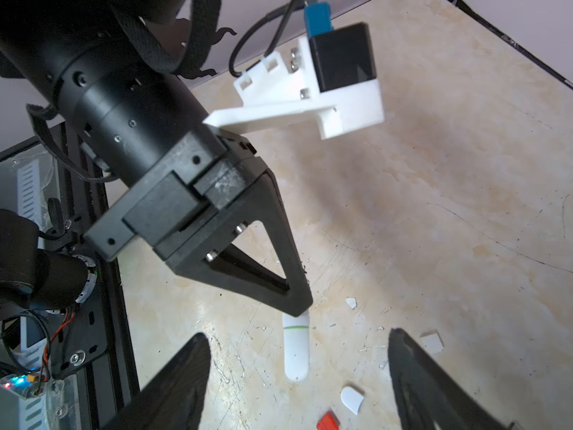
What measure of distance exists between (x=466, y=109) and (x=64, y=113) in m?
0.46

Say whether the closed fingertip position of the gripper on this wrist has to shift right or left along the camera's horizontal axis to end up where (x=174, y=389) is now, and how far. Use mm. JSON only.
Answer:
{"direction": "left", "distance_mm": 36}

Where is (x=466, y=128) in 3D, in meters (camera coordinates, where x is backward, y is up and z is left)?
(-0.340, 0.120, -0.267)

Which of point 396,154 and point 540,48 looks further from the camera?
point 540,48

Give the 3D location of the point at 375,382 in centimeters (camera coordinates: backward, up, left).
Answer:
(-25.6, -16.5, -9.4)

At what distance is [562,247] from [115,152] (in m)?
0.44

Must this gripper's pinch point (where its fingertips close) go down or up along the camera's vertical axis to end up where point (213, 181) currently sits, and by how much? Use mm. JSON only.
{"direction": "up", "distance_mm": 60}

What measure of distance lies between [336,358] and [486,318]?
17.1 cm

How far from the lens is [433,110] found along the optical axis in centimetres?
35.8

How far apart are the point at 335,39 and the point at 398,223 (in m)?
0.25

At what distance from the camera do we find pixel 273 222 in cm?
12.8

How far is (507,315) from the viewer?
0.26 metres

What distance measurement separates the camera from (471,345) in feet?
0.83

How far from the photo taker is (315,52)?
0.359 ft

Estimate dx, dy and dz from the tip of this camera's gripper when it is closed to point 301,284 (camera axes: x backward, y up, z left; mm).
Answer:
(-51, 9, -4)

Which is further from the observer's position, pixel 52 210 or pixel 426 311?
pixel 52 210

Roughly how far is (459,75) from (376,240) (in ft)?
0.99

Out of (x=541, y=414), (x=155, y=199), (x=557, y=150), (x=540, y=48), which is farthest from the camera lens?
(x=540, y=48)

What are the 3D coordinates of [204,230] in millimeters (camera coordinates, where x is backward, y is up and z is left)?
(-116, -6, 39)

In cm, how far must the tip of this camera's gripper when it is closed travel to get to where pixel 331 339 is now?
20.5

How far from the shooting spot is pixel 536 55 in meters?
0.38

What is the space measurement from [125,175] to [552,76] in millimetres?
570

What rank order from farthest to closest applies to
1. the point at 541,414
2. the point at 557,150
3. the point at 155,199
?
the point at 557,150, the point at 541,414, the point at 155,199

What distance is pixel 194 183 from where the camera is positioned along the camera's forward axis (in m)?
0.10

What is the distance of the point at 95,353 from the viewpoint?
1.003 ft

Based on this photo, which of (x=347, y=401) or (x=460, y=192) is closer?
(x=347, y=401)

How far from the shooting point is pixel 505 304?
0.26 metres
